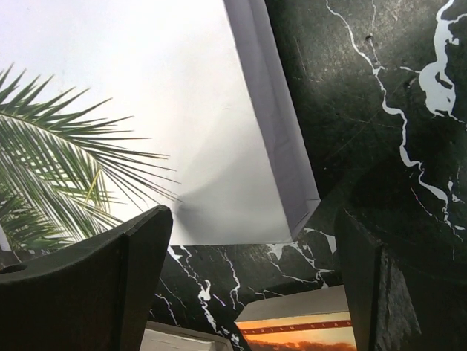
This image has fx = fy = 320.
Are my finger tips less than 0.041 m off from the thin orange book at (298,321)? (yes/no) no
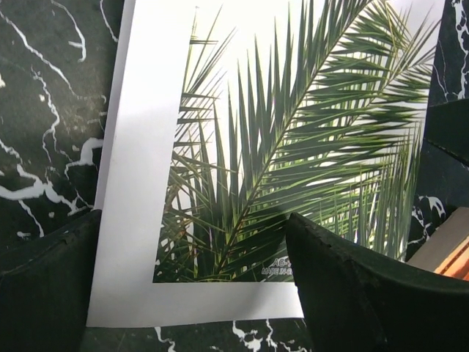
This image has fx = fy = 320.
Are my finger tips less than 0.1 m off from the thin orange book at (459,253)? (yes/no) no
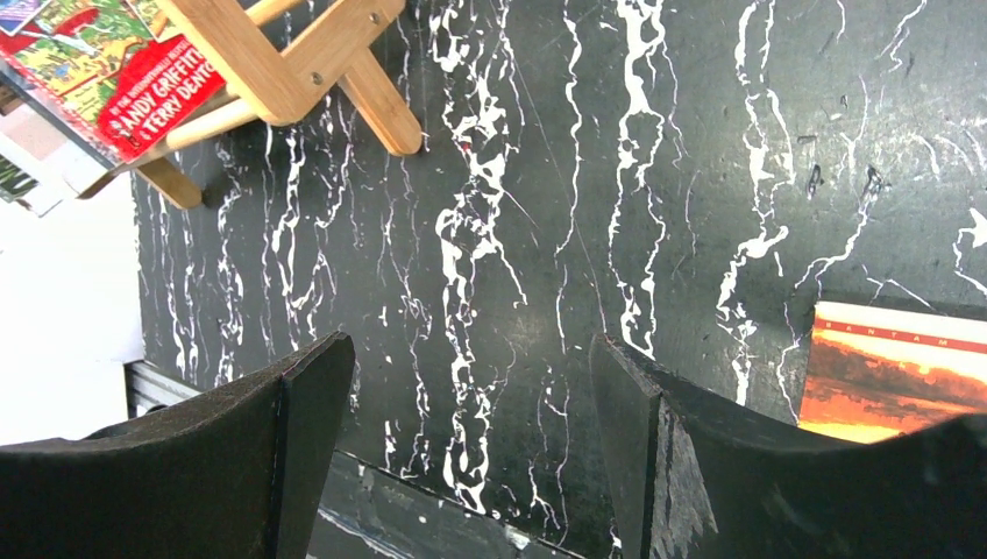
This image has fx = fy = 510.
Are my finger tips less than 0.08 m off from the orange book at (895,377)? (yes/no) no
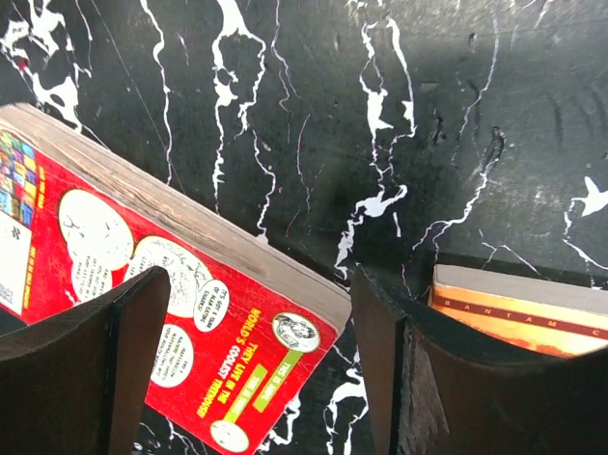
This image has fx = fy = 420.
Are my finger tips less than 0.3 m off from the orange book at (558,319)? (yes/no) yes
